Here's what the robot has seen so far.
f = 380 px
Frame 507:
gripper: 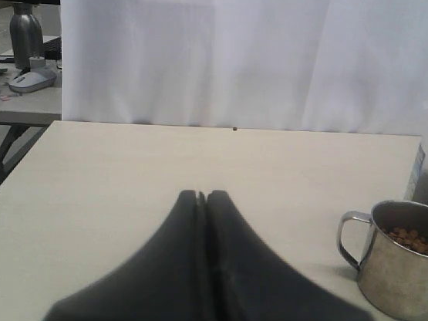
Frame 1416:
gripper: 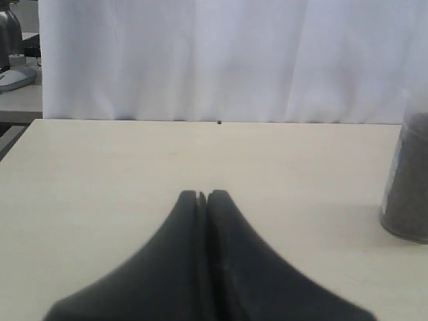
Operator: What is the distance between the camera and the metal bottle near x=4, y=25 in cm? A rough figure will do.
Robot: About 88 cm
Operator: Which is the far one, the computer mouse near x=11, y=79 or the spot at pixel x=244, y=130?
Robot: The computer mouse near x=11, y=79
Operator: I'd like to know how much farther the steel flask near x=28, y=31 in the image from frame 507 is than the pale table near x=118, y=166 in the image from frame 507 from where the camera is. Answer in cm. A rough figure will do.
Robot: About 35 cm
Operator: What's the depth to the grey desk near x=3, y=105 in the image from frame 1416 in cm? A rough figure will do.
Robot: About 73 cm
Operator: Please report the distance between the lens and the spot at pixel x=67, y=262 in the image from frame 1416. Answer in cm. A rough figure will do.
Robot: About 38 cm
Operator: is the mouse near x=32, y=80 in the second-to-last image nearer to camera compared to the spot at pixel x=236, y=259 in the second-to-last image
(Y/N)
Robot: N
